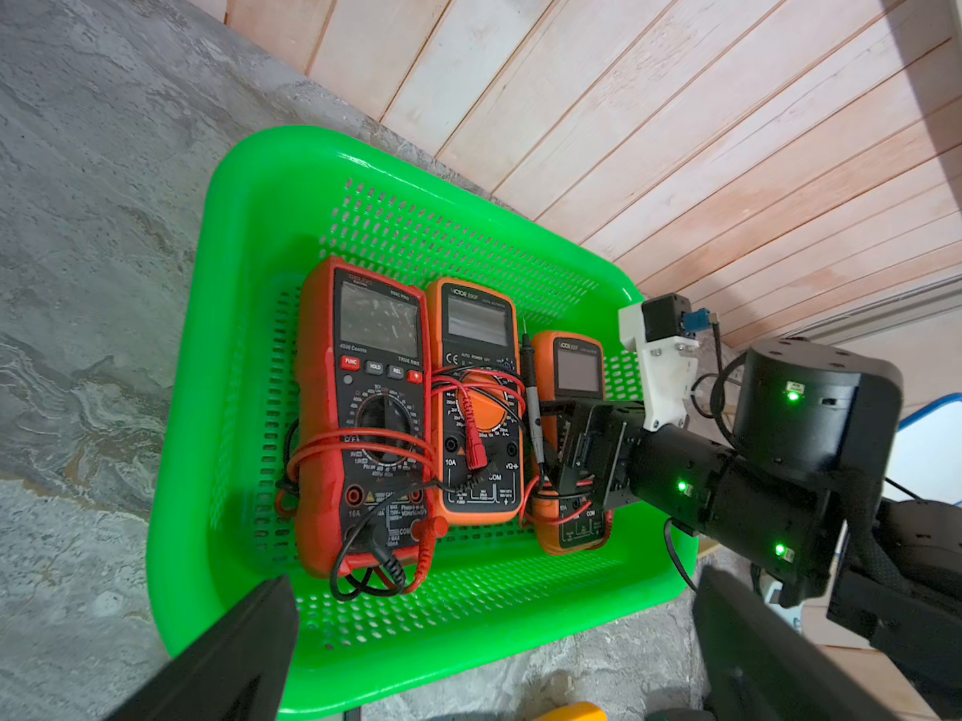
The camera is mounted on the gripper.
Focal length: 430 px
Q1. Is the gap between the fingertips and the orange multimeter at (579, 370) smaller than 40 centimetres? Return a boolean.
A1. True

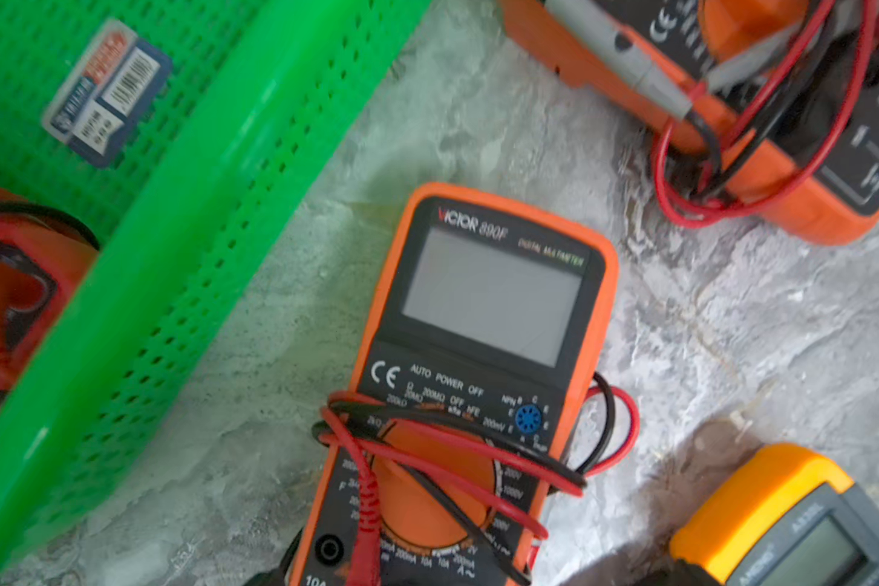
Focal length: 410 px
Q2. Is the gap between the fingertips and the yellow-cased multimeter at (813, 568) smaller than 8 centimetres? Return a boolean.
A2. False

